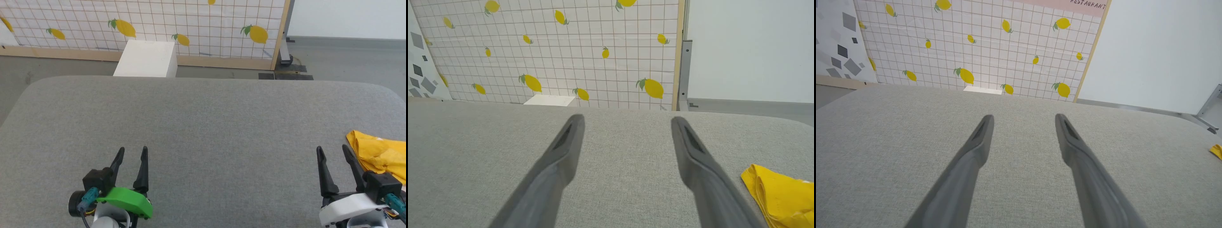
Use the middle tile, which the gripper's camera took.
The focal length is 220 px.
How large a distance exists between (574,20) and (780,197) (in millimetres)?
860

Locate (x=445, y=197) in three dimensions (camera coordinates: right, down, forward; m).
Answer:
(-0.212, 0.107, 0.289)

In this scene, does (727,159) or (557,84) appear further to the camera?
(557,84)

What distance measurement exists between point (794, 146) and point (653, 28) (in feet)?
2.031

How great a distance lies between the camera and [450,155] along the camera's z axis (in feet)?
1.183

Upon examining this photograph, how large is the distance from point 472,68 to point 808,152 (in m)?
1.338

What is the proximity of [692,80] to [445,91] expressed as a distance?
1366mm

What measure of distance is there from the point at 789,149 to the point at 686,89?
0.682 meters

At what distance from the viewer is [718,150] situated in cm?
32.9

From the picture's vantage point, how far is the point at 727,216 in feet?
0.201

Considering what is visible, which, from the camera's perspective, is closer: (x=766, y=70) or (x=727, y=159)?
(x=727, y=159)

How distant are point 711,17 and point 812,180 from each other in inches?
30.69

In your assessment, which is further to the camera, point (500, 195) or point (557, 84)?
point (557, 84)

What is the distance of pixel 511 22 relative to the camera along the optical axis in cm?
94.5

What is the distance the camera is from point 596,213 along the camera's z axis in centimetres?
25.4

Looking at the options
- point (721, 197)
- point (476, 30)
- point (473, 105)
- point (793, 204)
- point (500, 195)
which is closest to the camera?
point (721, 197)

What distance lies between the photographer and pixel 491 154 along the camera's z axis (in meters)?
0.355

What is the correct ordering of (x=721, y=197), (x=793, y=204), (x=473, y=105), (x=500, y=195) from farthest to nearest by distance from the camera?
(x=473, y=105)
(x=500, y=195)
(x=793, y=204)
(x=721, y=197)

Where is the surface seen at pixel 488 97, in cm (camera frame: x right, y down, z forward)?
(-67.0, -9.0, 121.8)

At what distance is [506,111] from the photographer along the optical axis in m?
0.503

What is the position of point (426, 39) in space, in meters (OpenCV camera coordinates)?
(-0.953, -0.387, 1.115)

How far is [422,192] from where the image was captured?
0.980 feet

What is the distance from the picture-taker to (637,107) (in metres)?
0.988
